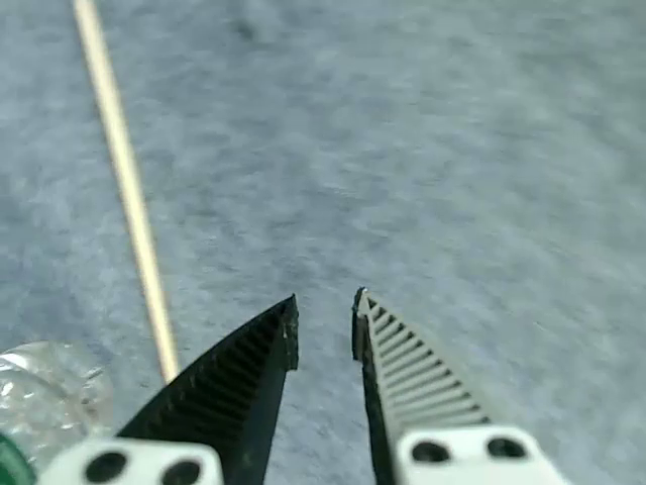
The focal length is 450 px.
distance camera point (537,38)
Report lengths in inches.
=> 6.7 inches from the camera.
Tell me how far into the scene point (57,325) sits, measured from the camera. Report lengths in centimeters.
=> Roughly 21.8 centimeters from the viewpoint.
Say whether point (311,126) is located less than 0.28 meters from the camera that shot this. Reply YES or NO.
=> YES.
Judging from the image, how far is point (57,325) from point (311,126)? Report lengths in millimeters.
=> Around 153 millimeters, point to point.
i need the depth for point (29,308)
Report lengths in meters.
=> 0.218 meters from the camera.
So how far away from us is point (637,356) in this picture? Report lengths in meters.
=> Depth: 0.195 meters.
